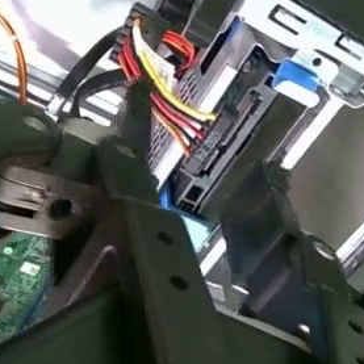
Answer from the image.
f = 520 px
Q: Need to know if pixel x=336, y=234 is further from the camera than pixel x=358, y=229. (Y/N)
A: Y
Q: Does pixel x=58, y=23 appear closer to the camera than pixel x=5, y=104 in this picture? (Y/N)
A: N
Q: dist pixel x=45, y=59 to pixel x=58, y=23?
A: 0.026 m
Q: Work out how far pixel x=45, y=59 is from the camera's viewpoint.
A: 0.334 m
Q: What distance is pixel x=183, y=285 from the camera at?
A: 0.082 m
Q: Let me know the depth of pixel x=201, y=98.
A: 0.202 m
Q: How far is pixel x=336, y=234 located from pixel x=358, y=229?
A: 0.043 m
